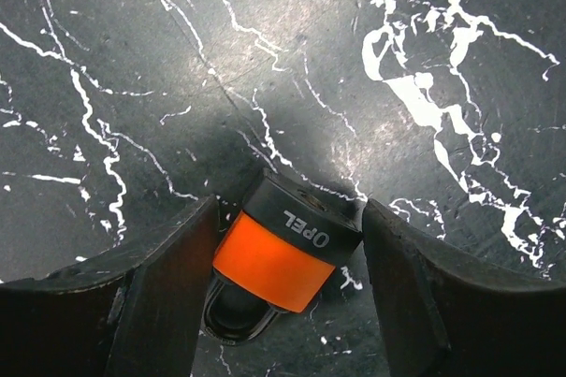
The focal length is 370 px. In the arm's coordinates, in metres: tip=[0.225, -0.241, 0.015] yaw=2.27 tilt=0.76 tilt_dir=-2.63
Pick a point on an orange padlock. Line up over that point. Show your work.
Orange padlock: pixel (276, 260)
Where the gripper would land: (288, 206)
Error right in the picture: about -0.008 m
Error up in the picture: about -0.014 m
Picture right, in the arm's axes = (cos(yaw), sin(yaw)) = (cos(2.27), sin(2.27)) = (-0.644, 0.765)
Picture up, in the arm's axes = (-sin(yaw), cos(yaw)) = (-0.765, -0.644)
Move = error right * picture right + error up * picture up = -0.008 * (-0.644, 0.765) + (-0.014) * (-0.765, -0.644) = (0.016, 0.003) m
Target = tip + move = (0.225, -0.241) + (0.016, 0.003) = (0.241, -0.238) m
Distance to move = sqrt(0.016^2 + 0.003^2) = 0.016 m
Lined up already (within 0.02 m)? 0.016 < 0.02, so yes
